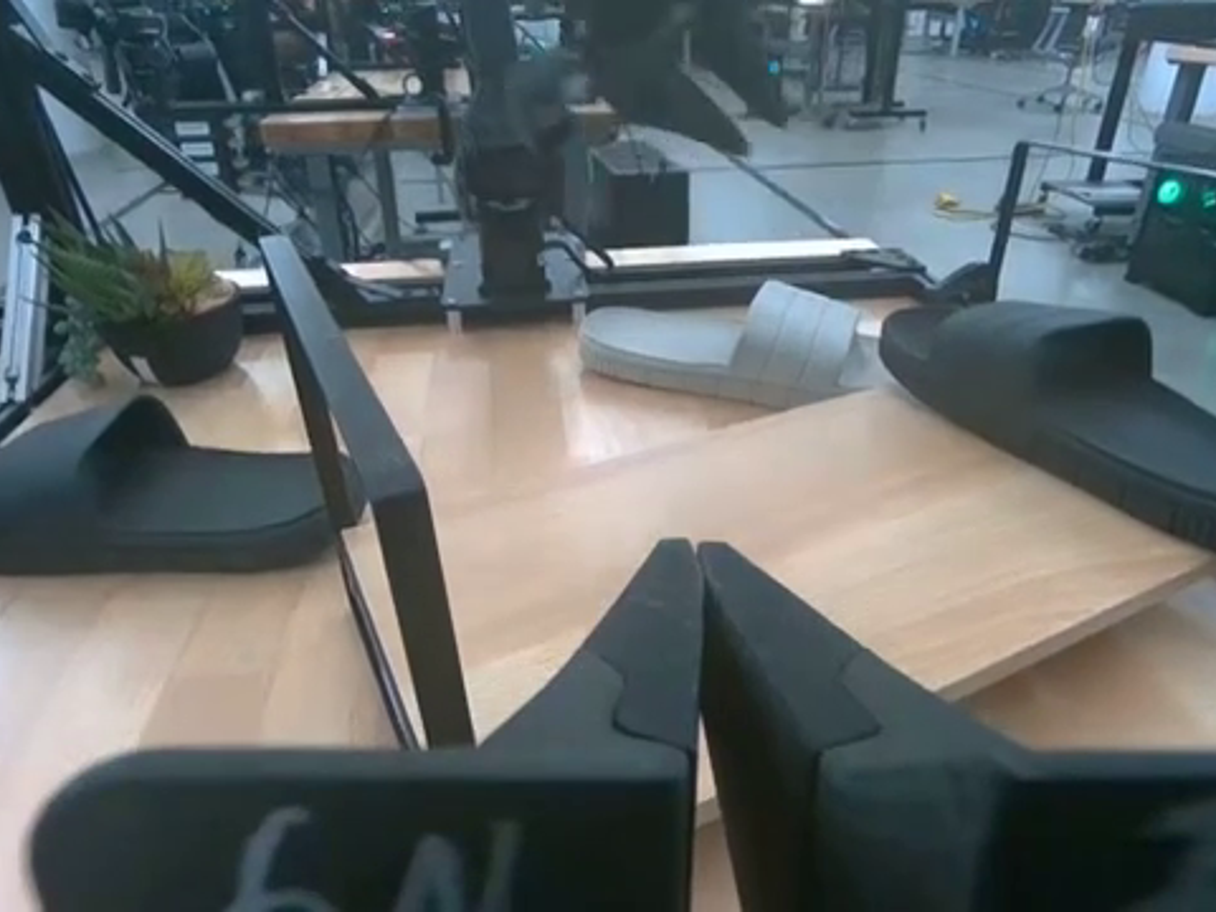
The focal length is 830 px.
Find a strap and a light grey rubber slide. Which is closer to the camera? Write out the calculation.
Strap: pixel (36, 485), depth ≈ 40.3 cm
Light grey rubber slide: pixel (786, 358), depth ≈ 54.8 cm
Comparison: 40.3 < 54.8
Closer: strap
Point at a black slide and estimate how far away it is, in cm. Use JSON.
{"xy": [1034, 371], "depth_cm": 39.2}
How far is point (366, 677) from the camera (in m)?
0.351
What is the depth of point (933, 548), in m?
0.349
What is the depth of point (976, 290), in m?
0.692
